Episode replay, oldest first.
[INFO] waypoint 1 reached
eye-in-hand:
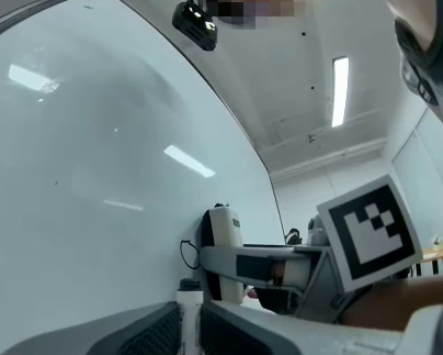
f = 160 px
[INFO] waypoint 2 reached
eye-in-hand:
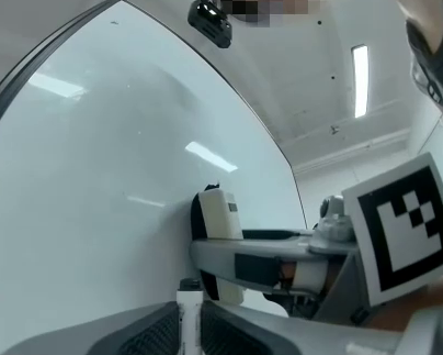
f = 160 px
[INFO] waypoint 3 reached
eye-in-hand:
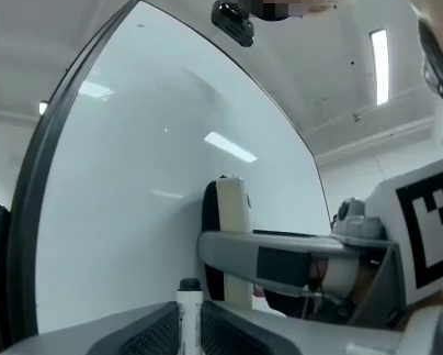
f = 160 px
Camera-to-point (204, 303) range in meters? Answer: 0.09 m
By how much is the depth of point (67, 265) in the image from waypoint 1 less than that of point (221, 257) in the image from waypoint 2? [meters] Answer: 0.07 m
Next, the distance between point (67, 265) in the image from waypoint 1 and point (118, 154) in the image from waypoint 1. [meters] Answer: 0.10 m
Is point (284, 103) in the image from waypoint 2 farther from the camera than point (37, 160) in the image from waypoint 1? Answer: yes
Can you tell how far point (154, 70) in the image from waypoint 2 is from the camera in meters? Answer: 0.22 m
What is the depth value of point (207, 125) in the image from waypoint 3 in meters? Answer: 0.24 m
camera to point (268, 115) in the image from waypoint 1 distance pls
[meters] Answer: 3.23 m
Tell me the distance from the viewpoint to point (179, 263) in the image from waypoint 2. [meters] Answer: 0.14 m
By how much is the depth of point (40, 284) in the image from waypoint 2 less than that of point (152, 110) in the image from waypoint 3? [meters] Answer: 0.12 m
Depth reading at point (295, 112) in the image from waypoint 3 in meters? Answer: 3.06 m
